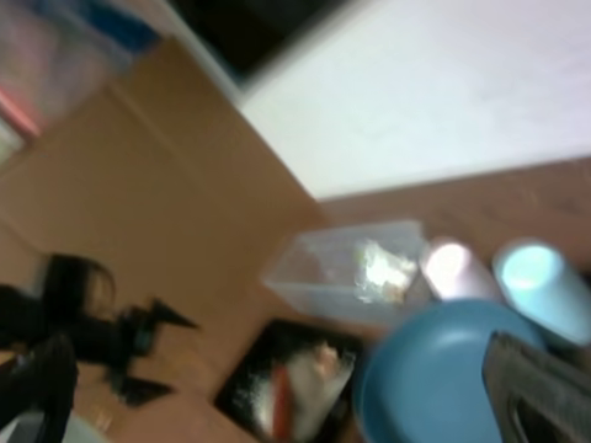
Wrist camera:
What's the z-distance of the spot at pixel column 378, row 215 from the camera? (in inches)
34.3
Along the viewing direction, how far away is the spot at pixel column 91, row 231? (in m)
0.913
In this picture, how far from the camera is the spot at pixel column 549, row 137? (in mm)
617
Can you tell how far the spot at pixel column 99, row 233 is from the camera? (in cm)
92.1
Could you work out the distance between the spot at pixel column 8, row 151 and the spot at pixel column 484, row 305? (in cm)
95.2
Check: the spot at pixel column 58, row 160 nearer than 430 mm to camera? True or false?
False.
